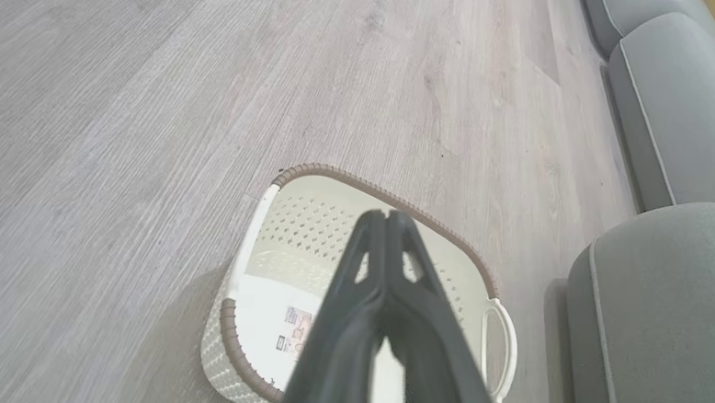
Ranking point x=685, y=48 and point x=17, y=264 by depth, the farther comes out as point x=685, y=48.
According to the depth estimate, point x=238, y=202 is 58.7 cm from the camera.
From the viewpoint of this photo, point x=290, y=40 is 77.8 cm away.
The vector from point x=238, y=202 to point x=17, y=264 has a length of 22.8 cm.
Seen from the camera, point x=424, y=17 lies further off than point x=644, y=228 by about 39.3 cm.
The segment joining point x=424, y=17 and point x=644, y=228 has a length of 71.0 cm.
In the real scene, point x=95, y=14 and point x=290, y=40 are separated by 29.3 cm, point to point.
